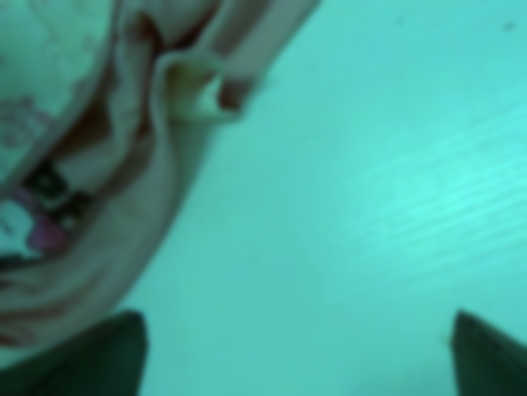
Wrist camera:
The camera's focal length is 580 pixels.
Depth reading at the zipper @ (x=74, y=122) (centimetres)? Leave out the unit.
32.3
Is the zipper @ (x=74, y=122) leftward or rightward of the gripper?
left
